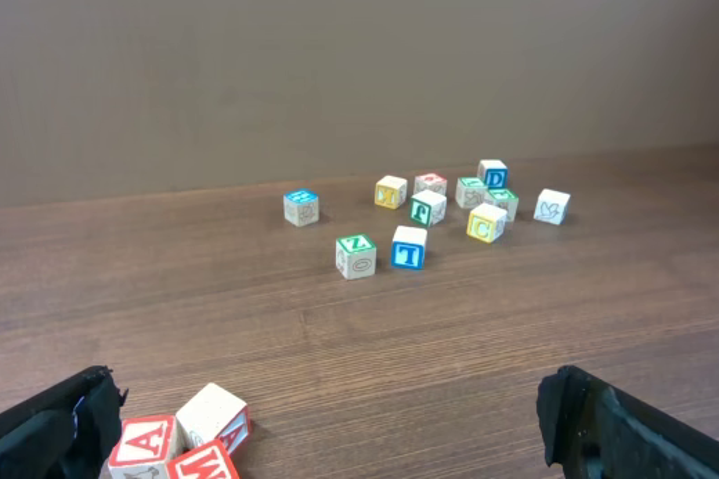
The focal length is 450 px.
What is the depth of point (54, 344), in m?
0.346
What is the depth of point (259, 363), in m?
0.330
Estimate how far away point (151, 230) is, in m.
0.500
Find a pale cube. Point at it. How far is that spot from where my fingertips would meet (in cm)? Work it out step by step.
Where the fingertips would meet: pixel (333, 390), depth ≈ 9.5 cm
Pale cube: pixel (215, 416), depth ≈ 25.6 cm
Forward = object depth − fingertip depth = 25.6 − 9.5 = 16.1 cm
Right of the fingertips ≈ -6.9 cm
Down from the fingertips ≈ 7.2 cm
Straight-line distance = √(forward² + right² + down²) = √(16.1² + (-6.9)² + 7.2²) = 18.9 cm
